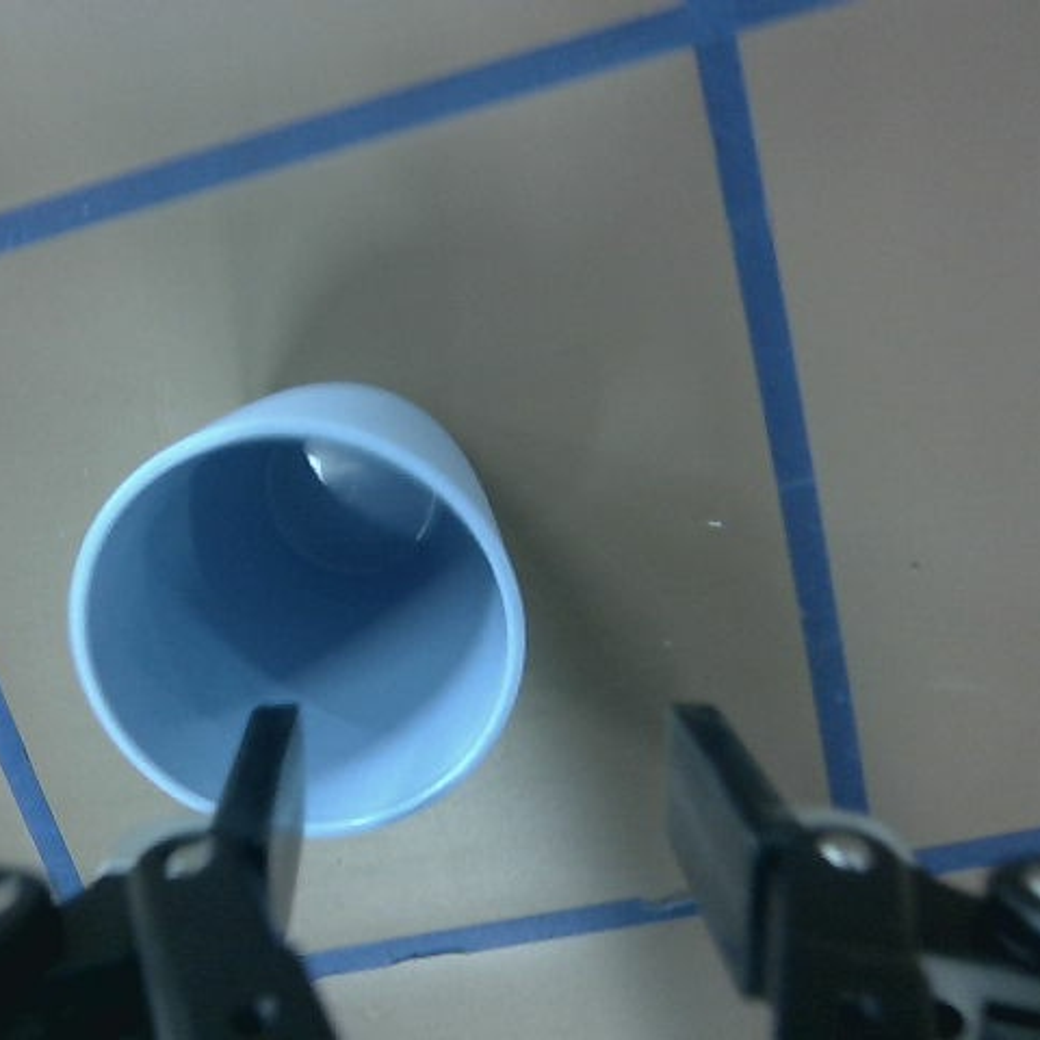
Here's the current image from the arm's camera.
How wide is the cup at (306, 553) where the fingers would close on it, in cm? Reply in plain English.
To grasp the cup at (306, 553), the gripper must open about 7.7 cm.
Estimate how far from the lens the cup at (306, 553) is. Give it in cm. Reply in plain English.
The cup at (306, 553) sits 27.9 cm from the camera.
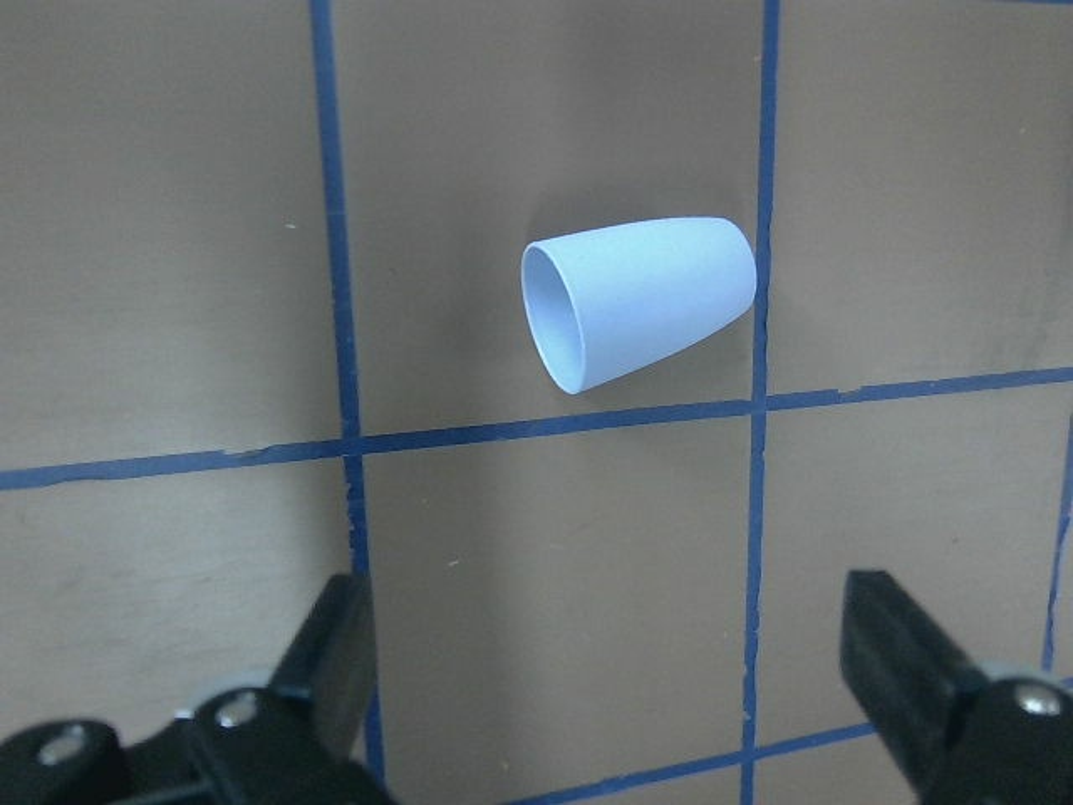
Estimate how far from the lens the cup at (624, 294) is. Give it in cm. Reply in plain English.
The cup at (624, 294) sits 36.6 cm from the camera.
